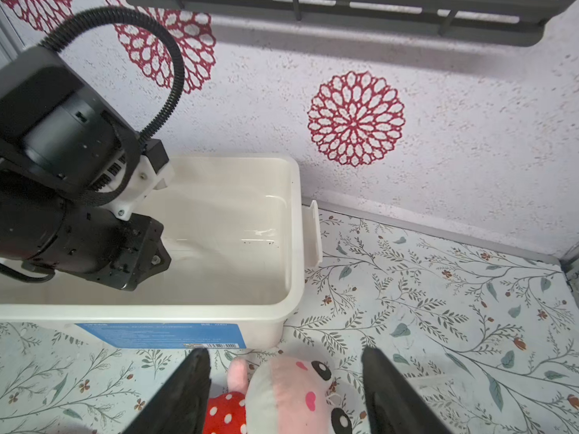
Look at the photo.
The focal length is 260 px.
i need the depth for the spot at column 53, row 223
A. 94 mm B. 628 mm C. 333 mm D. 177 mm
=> D
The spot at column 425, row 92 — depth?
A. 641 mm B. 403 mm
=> B
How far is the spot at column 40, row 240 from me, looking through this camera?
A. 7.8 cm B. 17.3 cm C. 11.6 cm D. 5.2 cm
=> B
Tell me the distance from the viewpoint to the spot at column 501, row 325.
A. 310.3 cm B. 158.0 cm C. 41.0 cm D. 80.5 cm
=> C
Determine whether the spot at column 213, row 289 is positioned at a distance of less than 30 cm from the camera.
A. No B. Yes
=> A
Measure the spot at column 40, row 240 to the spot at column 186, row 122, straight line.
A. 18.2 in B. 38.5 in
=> A
